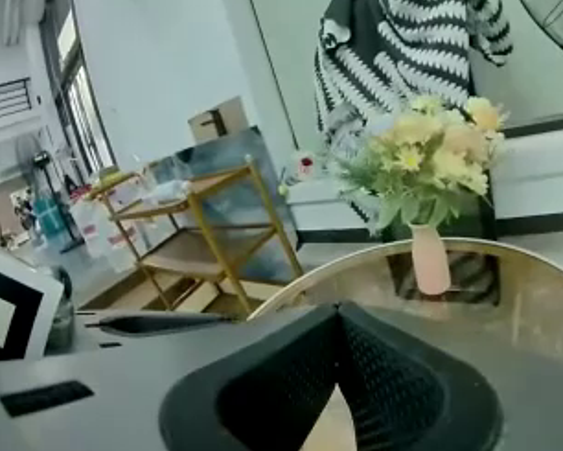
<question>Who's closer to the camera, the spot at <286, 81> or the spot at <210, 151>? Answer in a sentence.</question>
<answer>Looking at the spot at <286, 81> and the spot at <210, 151>, what sits nearer the lens is the spot at <210, 151>.</answer>
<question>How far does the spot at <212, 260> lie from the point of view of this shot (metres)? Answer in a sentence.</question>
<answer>In camera coordinates, the spot at <212, 260> has a depth of 0.91 metres.</answer>
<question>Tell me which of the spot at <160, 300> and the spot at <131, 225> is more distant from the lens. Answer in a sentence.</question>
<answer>Of the two, the spot at <160, 300> and the spot at <131, 225>, the farther is the spot at <131, 225>.</answer>
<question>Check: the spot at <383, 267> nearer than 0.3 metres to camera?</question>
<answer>no</answer>
